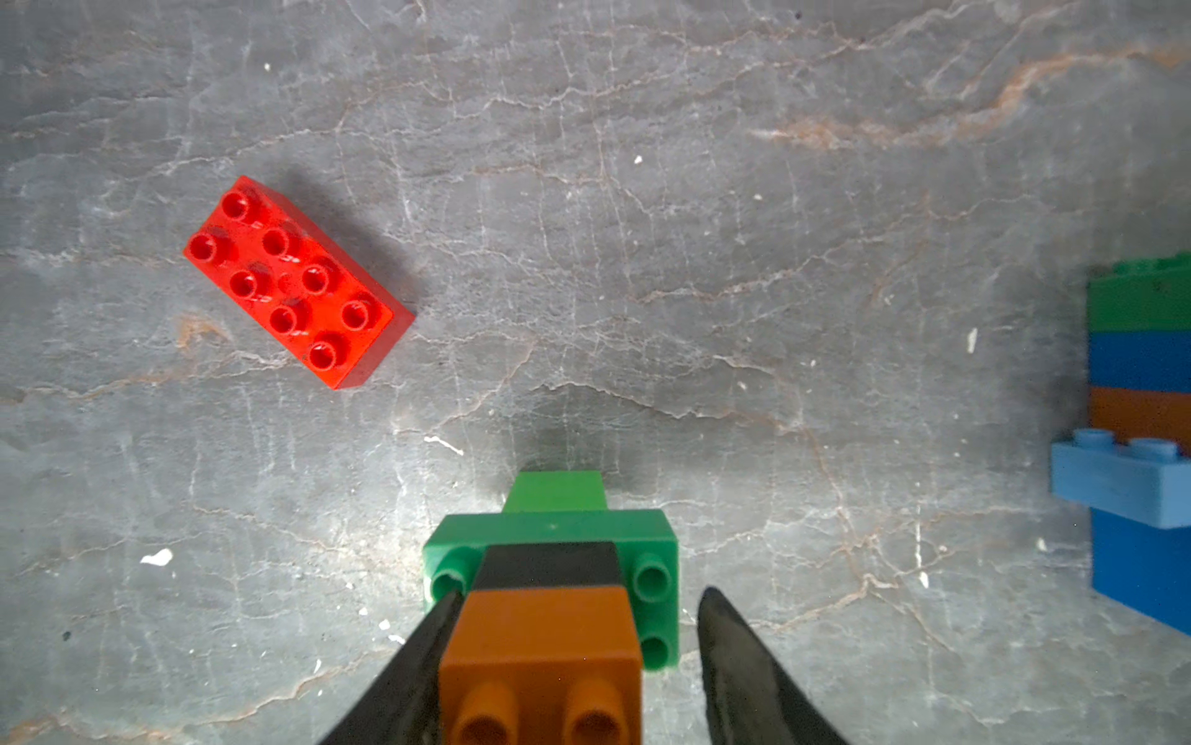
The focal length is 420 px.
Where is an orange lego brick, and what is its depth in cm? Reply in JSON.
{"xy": [539, 668], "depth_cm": 6.7}
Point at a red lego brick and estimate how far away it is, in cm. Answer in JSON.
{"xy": [258, 249], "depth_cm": 13.6}
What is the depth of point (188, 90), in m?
0.150
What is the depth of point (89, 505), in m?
0.157
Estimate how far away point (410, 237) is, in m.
0.155
